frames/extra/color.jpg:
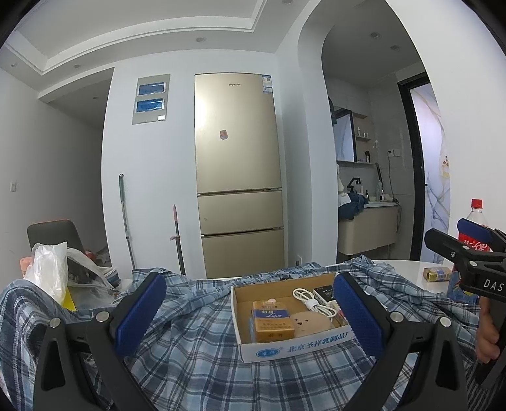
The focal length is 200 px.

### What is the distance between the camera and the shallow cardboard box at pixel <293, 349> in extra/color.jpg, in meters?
around 0.22m

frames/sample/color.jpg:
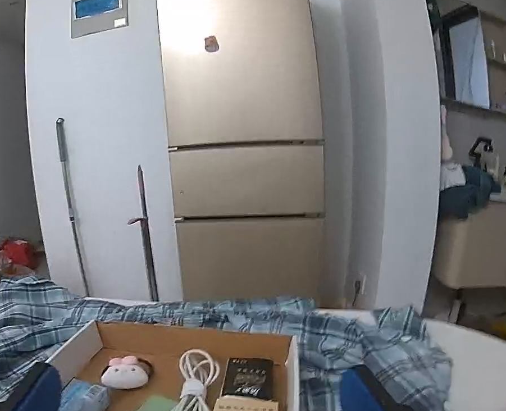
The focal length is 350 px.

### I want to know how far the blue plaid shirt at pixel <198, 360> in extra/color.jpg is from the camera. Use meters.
around 0.21m

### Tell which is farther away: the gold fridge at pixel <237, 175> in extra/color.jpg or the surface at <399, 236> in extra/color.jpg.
the surface at <399, 236> in extra/color.jpg

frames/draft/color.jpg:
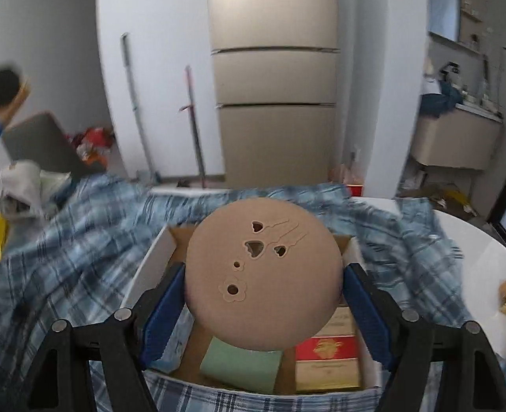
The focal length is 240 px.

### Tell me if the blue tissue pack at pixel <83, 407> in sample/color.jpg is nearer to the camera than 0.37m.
yes

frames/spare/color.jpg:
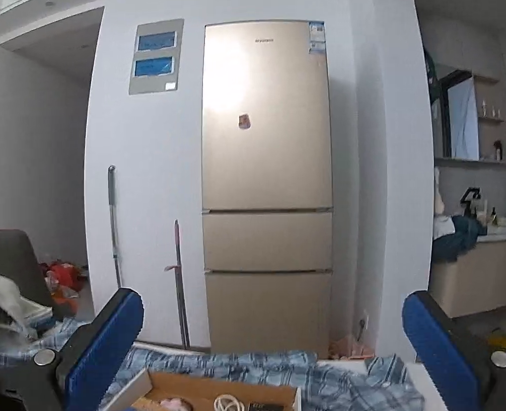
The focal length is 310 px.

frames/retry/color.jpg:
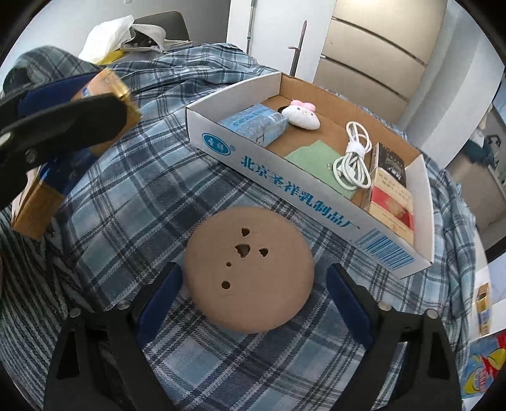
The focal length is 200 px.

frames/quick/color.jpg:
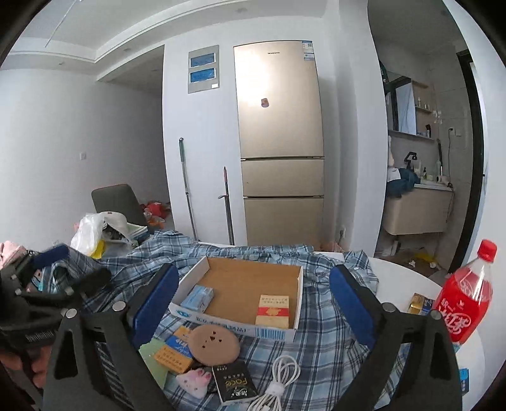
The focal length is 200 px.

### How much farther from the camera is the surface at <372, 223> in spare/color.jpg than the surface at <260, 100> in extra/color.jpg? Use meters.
0.26m

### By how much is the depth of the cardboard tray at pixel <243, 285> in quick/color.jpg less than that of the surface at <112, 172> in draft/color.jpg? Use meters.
1.65m

